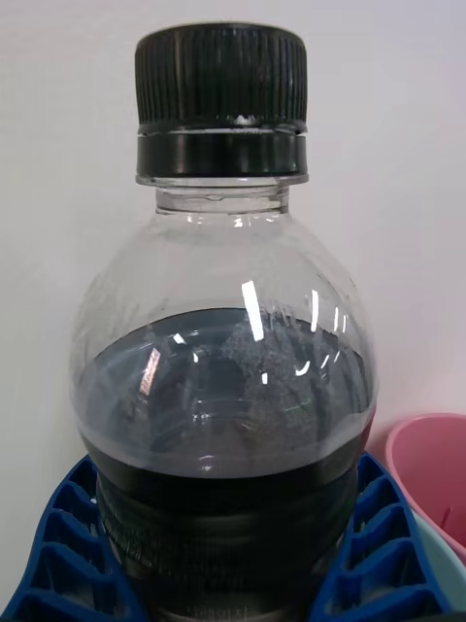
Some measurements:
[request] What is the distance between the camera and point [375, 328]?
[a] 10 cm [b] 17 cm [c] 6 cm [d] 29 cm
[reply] d
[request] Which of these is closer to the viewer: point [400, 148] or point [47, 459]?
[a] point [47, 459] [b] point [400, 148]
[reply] a
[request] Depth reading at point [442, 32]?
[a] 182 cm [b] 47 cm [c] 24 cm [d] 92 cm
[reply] c
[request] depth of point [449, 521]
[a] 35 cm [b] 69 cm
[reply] a
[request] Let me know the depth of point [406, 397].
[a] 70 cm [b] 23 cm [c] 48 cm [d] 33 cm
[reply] d
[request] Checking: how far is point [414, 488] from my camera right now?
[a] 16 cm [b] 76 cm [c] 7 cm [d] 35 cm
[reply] d
